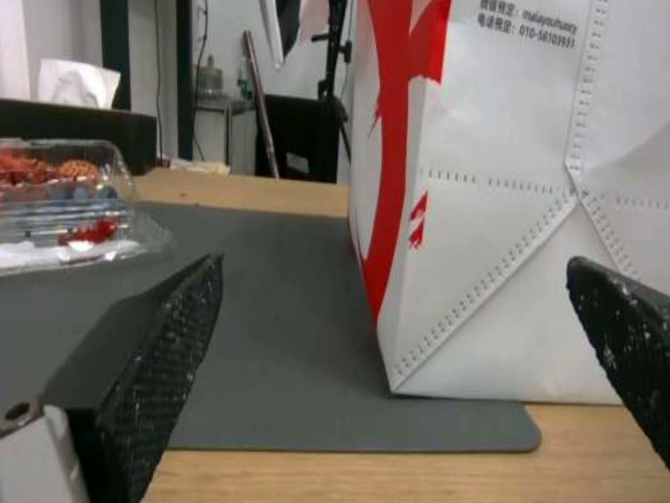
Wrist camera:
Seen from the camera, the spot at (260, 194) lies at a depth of 68.7 cm.
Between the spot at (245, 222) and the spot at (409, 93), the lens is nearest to the spot at (409, 93).
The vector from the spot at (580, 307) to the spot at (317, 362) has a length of 16.6 cm.
